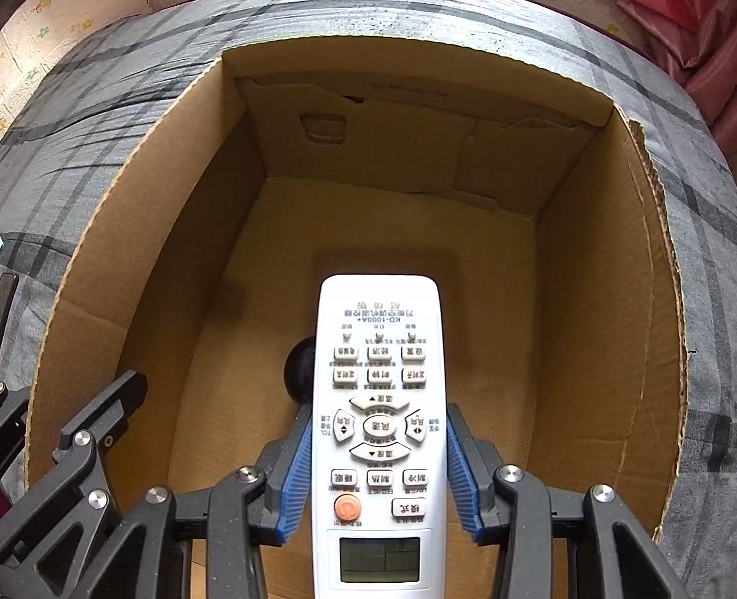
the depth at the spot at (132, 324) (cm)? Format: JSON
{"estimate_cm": 12}
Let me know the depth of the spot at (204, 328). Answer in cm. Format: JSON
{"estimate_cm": 19}
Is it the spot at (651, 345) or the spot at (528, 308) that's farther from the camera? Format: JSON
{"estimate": "spot at (528, 308)"}
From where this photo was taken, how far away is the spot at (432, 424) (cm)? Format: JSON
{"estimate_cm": 10}
